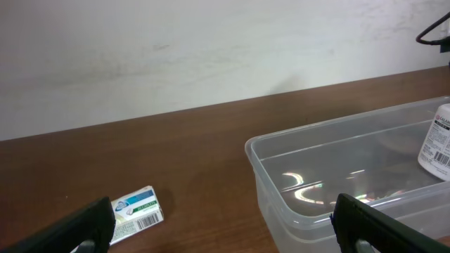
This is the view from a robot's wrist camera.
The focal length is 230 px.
To line the gripper up with the container near 347,154, it needs to move 7 inches right.
The straight-line distance between the gripper tips and the white bottle is 15 inches.
Moving straight along its axis, the tool tip reaches the level of the container near 347,154 after 8 inches.
